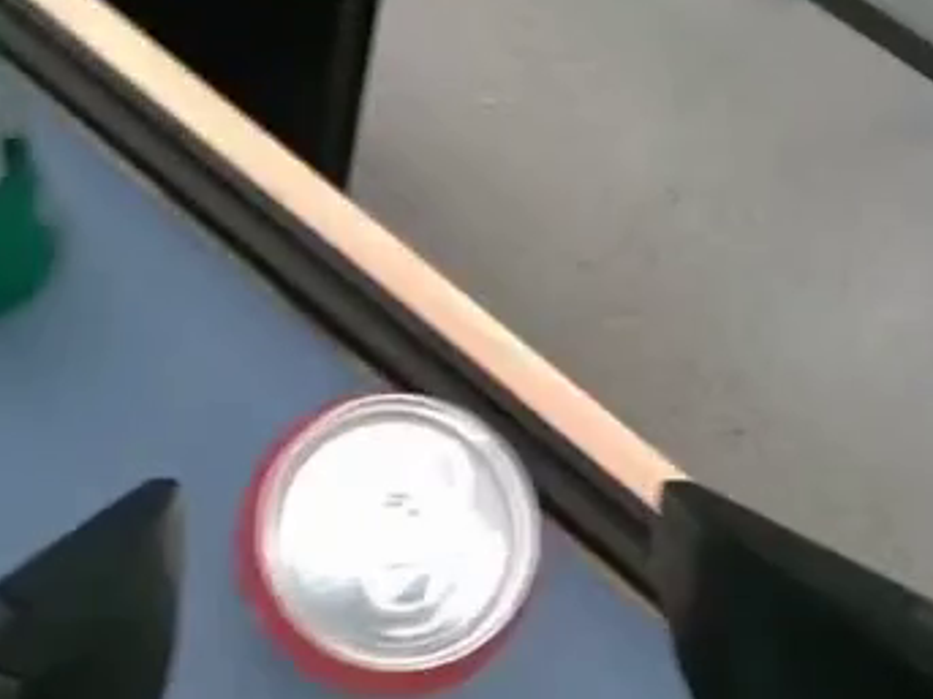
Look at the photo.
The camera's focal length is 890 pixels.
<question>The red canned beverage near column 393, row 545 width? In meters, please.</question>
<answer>The red canned beverage near column 393, row 545: about 0.045 meters.</answer>
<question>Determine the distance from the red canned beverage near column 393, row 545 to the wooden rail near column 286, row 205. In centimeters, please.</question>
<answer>16.2 centimeters or so.</answer>
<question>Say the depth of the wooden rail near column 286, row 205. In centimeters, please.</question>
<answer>27.3 centimeters.</answer>
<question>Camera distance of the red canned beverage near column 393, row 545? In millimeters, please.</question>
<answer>134 millimeters or so.</answer>
